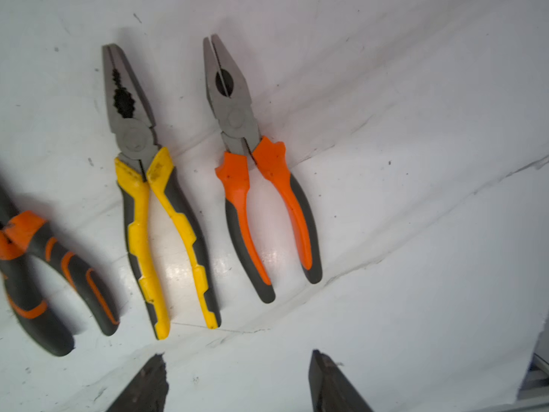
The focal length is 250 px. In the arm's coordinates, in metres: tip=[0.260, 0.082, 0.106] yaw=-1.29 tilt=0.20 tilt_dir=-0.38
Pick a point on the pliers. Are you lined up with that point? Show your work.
Pliers: pixel (146, 171)
Going straight down, the gripper lands at: (224, 255)
Error right in the image ≈ -0.047 m
Error up in the image ≈ 0.059 m
Image right, in the arm's axes = (cos(yaw), sin(yaw)) = (cos(-1.29), sin(-1.29)) = (0.277, -0.961)
Image up, in the arm's axes = (-sin(yaw), cos(yaw)) = (0.961, 0.277)
Move = error right × image right + error up × image up = -0.047 × (0.277, -0.961) + 0.059 × (0.961, 0.277) = (0.044, 0.062) m
New position = tip + move = (0.260, 0.082) + (0.044, 0.062) = (0.304, 0.144) m
Length of the move = √(0.044² + 0.062²) = 0.076 m
Lined up (within 0.02 m)? 0.076 ≥ 0.02, so no
